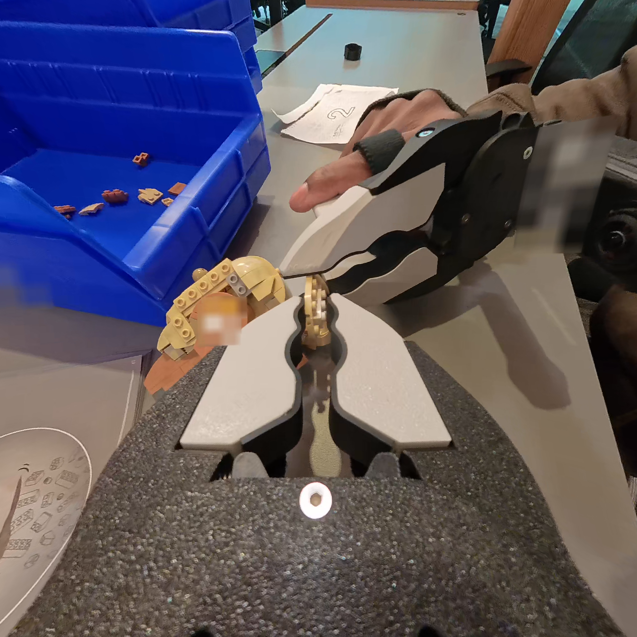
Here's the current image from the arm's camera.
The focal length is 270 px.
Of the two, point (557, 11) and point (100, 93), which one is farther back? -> Point (557, 11).
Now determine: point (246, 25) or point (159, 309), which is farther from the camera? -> Point (246, 25).
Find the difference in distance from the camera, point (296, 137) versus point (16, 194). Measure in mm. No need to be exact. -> 278 millimeters.
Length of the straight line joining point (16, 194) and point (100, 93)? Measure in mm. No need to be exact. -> 251 millimeters.
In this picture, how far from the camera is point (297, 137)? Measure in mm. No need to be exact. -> 379 millimeters.
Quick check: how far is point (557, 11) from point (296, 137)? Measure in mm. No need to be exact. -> 1450 millimeters.
